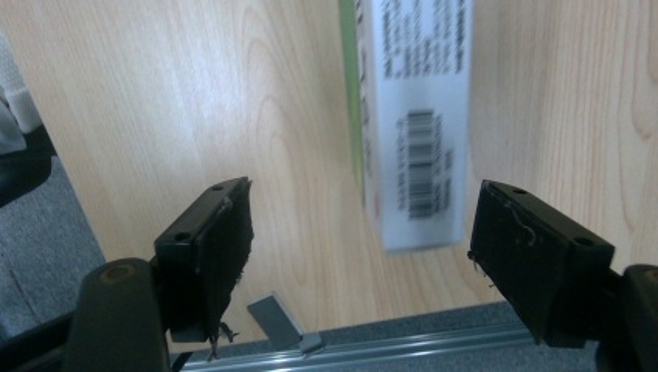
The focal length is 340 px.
[request] Need depth of the carton located at (x=415, y=117) from the camera. [mm] No need to be exact.
[reply] 103 mm
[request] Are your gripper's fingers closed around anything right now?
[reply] No, the fingers are open with nothing held between them.
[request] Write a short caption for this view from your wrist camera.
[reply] Open black gripper above a barcoded box
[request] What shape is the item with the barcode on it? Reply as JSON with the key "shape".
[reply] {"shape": "rectangular box"}
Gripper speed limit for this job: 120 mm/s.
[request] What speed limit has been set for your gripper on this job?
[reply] The gripper speed limit is 120 mm/s.
